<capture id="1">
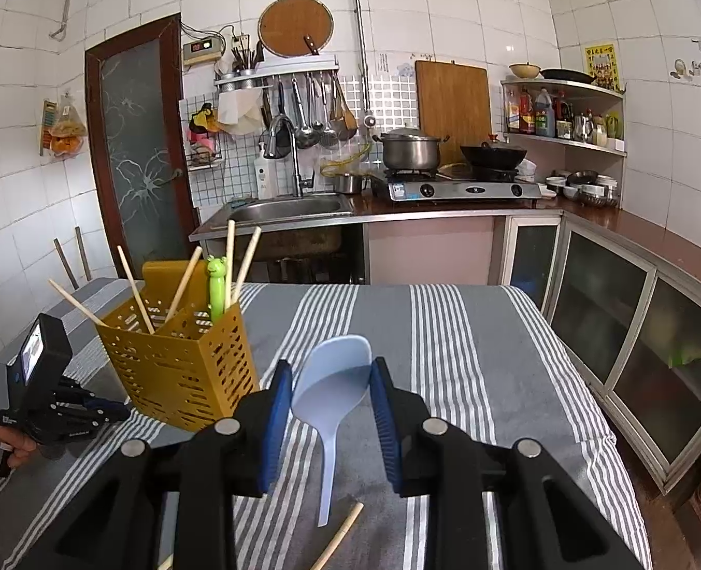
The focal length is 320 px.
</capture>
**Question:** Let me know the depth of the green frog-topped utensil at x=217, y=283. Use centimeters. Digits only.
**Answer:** 27.4

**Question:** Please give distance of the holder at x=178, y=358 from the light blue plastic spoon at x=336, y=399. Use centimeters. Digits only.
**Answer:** 18.2

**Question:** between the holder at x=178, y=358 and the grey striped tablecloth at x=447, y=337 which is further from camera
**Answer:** grey striped tablecloth

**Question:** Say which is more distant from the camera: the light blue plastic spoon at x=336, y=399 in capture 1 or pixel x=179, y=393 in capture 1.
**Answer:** pixel x=179, y=393 in capture 1

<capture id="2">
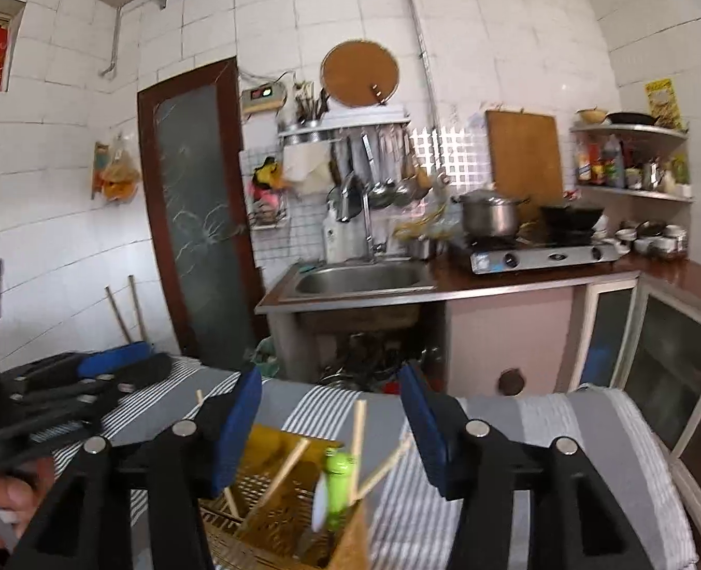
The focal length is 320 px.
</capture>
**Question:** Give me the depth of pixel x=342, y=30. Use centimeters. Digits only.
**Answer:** 120.1

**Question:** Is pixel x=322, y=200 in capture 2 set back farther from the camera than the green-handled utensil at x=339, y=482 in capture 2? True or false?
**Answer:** true

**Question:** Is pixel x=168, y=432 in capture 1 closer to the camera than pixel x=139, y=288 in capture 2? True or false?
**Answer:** true

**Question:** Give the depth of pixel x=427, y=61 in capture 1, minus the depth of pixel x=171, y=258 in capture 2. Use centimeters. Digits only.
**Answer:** -27.5

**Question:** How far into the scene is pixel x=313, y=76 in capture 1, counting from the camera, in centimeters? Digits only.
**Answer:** 127.5

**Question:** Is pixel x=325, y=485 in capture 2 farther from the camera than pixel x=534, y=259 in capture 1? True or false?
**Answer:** false

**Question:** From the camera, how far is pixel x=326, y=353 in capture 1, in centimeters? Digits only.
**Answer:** 11.8

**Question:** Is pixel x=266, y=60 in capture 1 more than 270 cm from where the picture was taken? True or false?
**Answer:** false

